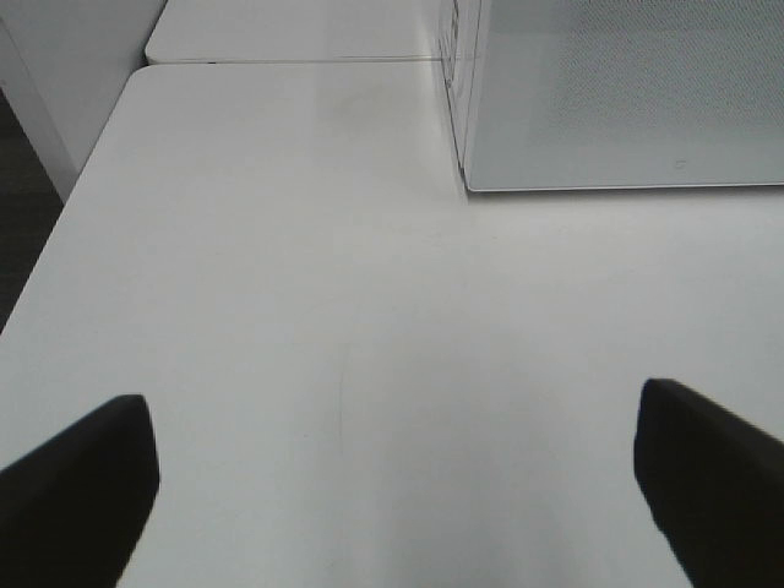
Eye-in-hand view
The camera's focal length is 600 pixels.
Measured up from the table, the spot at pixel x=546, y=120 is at 87 millimetres.
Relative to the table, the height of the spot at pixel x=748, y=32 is 153 millimetres.
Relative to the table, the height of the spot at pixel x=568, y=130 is 78 millimetres.
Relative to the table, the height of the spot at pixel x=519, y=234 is 0 millimetres.
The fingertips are 249 millimetres off the table.
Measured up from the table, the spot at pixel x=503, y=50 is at 145 millimetres.
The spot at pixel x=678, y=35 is 152 millimetres above the table.
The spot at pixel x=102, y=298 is 0 millimetres above the table.
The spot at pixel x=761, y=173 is 26 millimetres above the table.
